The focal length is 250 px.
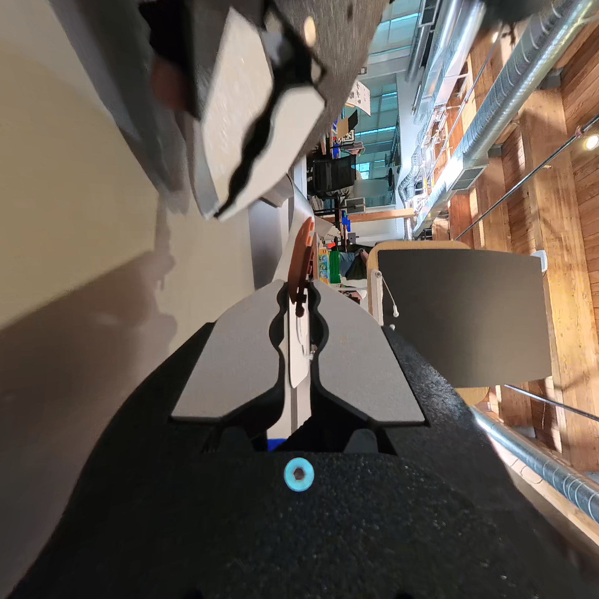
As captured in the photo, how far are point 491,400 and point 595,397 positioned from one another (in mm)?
1877

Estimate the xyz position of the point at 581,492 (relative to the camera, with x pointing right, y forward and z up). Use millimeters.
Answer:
(2272, 2023, -1554)

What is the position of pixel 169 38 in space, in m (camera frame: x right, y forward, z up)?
(-0.056, 0.108, 0.113)

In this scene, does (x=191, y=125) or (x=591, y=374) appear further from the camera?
(x=591, y=374)

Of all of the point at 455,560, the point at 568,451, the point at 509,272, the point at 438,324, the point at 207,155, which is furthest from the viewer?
the point at 568,451

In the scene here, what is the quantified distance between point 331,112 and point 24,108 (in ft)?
0.452

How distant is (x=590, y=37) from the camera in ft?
8.528

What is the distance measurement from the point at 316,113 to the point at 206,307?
0.148 m

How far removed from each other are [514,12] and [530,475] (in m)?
4.349

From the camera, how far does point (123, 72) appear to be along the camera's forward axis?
0.130 metres

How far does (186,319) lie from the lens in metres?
0.171

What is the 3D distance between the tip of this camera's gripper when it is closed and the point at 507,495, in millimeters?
114

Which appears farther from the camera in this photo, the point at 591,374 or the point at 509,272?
the point at 591,374

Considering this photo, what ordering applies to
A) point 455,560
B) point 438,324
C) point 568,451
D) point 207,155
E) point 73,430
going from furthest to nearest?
point 568,451 → point 438,324 → point 207,155 → point 73,430 → point 455,560

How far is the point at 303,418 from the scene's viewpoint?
51.2 centimetres

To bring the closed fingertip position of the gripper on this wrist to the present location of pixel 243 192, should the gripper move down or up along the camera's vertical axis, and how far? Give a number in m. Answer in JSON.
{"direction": "up", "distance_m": 0.056}

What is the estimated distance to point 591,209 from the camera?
2693mm

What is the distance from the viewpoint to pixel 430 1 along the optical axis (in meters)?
4.943

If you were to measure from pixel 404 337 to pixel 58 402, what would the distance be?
51.3 centimetres

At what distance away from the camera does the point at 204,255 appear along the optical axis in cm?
19.5

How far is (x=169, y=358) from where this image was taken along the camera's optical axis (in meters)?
0.079

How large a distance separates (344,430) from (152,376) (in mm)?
58

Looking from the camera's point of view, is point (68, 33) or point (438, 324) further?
point (438, 324)

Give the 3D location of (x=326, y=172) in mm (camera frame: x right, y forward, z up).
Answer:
(400, 3773, 1913)

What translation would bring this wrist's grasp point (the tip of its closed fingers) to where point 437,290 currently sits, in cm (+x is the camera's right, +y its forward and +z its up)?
(28.8, 38.0, 0.9)

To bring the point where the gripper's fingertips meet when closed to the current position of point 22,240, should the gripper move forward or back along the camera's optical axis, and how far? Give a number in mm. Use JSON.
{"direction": "back", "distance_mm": 57}

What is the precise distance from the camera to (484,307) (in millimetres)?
537
